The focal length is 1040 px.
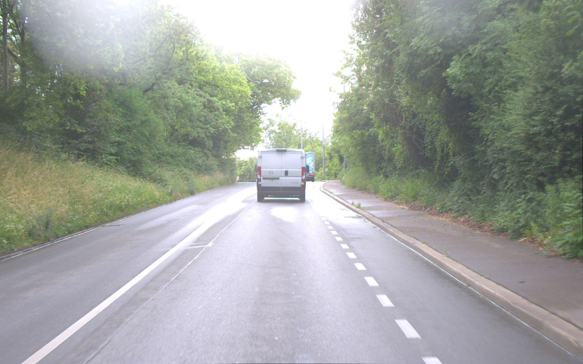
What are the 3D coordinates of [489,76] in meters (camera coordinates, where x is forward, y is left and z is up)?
(22.47, -4.32, 2.19)

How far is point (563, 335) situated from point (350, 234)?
14.5 m

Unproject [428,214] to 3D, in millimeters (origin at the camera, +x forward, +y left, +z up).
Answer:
(28886, -3856, -1006)

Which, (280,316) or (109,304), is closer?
(280,316)

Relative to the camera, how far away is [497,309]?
37.4 feet

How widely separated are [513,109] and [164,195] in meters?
26.2

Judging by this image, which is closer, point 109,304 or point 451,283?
point 109,304

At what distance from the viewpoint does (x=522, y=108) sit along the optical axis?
61.2 ft

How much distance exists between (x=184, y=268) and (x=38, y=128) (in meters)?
20.1

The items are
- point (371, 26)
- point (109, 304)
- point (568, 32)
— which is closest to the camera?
point (109, 304)

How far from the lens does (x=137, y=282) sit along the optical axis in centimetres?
1386

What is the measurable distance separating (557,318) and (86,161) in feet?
118

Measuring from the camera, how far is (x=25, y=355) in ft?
28.2

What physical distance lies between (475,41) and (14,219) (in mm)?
10613

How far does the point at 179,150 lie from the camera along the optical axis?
2513 inches

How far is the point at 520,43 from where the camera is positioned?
70.1 feet

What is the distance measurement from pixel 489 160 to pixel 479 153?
1643 mm

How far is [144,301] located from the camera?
11.9m

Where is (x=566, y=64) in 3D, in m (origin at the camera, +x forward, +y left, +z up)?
(17.62, -4.69, 1.92)

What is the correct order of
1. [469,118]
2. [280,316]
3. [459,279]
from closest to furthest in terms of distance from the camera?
[280,316] → [459,279] → [469,118]

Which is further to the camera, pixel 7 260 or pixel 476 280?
pixel 7 260

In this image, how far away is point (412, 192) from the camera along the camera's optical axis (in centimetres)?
3670

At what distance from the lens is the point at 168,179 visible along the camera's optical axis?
2078 inches
